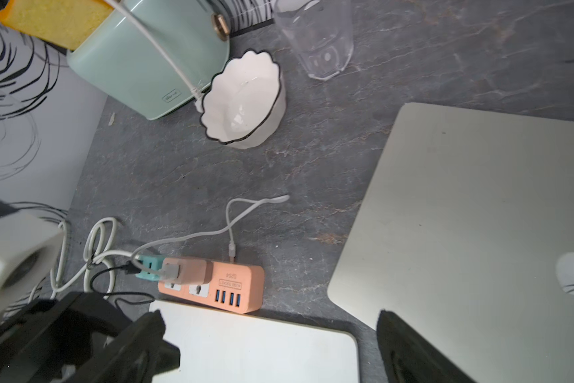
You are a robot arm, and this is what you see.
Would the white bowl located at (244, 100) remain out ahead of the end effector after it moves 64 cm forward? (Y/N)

N

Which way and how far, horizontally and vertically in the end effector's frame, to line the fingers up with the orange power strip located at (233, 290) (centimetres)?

left by 5 cm; down by 13 cm

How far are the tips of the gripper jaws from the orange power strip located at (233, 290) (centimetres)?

18 cm

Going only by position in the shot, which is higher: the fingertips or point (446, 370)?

the fingertips

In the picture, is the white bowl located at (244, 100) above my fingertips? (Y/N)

Y

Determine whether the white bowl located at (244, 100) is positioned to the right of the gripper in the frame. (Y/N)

N

